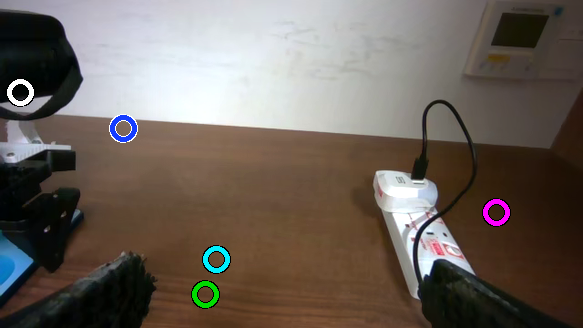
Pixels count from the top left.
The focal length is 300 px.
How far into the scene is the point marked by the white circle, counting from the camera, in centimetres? 23.0 cm.
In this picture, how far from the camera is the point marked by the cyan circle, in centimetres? 31.1 cm.
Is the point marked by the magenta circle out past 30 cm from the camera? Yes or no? Yes.
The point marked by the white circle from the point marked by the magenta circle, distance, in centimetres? 55.8 cm.
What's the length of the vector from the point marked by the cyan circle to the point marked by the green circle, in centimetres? 4.3 cm.
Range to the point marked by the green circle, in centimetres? 27.3 cm.
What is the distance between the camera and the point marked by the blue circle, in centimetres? 58.5 cm.
